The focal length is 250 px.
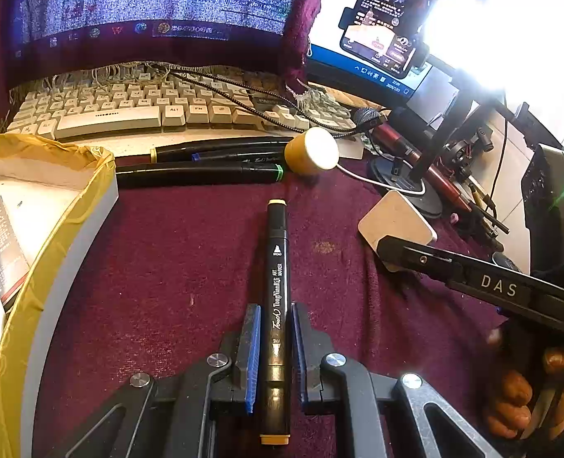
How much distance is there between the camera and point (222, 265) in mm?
142

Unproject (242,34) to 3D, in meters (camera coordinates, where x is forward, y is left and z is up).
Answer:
(0.241, 0.045, 0.242)

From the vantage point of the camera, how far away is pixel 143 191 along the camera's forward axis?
161mm

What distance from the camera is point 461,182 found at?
0.320 meters

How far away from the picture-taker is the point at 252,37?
0.247 m

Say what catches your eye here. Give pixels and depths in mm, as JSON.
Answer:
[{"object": "beige keyboard", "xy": [139, 110], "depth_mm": 190}, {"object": "black art marker", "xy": [278, 290], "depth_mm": 120}]

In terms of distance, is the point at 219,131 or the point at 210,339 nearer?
the point at 210,339

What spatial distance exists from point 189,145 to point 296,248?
0.397ft

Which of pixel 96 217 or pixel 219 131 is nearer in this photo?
pixel 96 217

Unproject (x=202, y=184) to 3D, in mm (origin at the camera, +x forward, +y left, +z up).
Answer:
(183, 60, 35)

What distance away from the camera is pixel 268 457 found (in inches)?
3.11

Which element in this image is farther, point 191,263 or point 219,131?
point 219,131

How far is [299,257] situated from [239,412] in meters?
0.113

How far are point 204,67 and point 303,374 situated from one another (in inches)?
12.81

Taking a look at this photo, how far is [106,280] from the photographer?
111 mm

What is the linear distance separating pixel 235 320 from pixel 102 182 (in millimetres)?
108

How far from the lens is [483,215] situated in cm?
27.4

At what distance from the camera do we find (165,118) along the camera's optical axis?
0.197 metres
